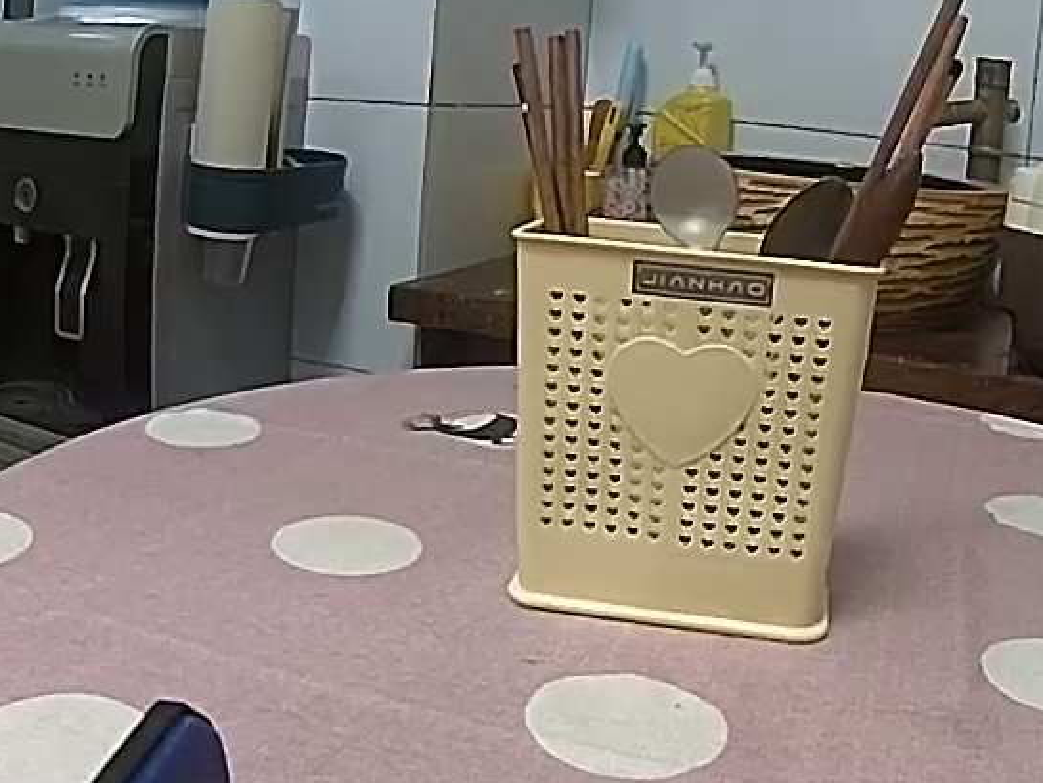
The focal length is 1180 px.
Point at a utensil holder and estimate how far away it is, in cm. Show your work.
Location: (672, 435)
Endpoints: (520, 405), (846, 448)
Apparent size = √((846 - 520)² + (448 - 405)²) = 329 px
Physical size ≈ 13.0 cm
Depth = focal length · physical size / apparent size = 1180 · 13.0 / 329 = 46.6 cm
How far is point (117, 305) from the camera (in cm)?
105.2
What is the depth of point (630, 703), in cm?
41.6
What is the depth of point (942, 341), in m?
1.11
